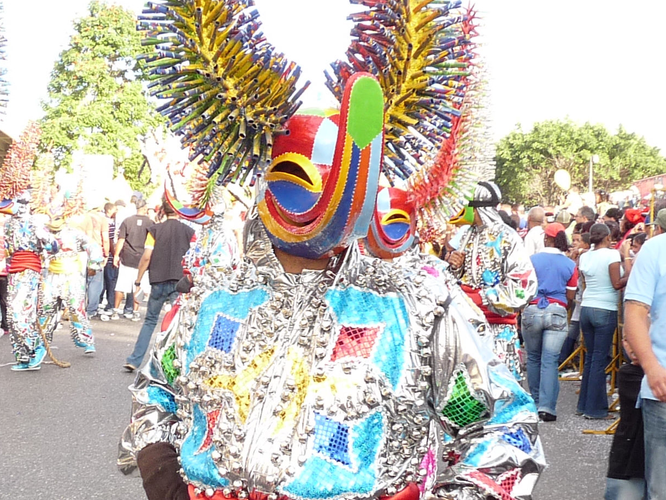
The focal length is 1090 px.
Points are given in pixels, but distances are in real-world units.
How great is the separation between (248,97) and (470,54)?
51 cm

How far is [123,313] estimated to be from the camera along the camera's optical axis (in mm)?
19928

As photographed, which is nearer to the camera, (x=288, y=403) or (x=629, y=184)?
(x=288, y=403)

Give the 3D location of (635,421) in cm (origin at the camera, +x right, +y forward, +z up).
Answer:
(150, 551, -86)

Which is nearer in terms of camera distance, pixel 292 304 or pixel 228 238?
pixel 292 304

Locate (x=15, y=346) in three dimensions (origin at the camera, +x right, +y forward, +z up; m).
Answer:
(-3.58, 12.02, -1.08)

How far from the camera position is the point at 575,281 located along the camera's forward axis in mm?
10318

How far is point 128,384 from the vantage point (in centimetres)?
1140

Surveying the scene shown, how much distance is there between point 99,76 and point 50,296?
20.3 metres

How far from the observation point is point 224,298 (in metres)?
2.30

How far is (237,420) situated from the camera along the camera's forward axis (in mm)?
2135

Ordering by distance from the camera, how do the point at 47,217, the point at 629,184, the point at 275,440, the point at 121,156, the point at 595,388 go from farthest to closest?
the point at 629,184 → the point at 121,156 → the point at 47,217 → the point at 595,388 → the point at 275,440

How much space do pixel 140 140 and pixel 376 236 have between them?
1833 millimetres

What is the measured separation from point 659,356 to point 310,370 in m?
3.22

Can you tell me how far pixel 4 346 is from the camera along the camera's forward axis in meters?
14.2

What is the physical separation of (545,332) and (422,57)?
776cm

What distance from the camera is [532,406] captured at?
2291mm

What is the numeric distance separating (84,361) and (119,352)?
46.1 inches

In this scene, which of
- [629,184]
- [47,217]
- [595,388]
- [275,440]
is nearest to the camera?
[275,440]

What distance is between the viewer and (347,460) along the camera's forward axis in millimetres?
2088

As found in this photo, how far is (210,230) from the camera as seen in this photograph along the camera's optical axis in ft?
22.8

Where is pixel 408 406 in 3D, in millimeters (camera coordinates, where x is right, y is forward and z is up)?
(148, 2147, -309)
